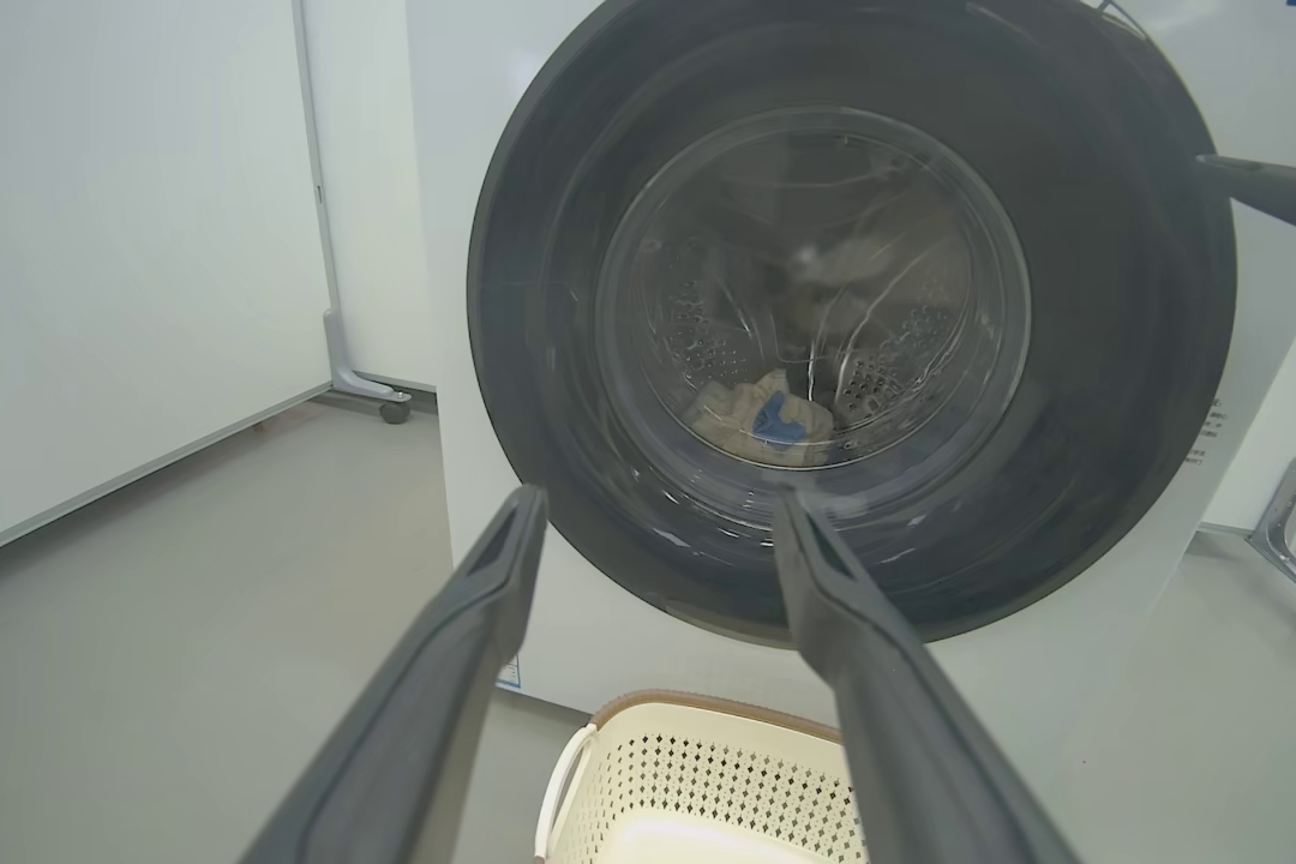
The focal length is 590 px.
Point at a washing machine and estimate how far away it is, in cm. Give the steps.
Position in the image: (713, 148)
Opposite edges: (439, 391), (1264, 391)
Span in pixels = 1264 - 439 = 825 px
Physical span ≈ 59.3 cm
Depth = focal length × physical span / span in pixels = 590 × 59.3 / 825 = 42.4 cm
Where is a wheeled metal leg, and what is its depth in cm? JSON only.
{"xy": [1267, 544], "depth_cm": 98.3}
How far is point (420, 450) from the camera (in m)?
1.25
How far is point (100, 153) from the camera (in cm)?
82.0
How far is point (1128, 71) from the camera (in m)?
0.28
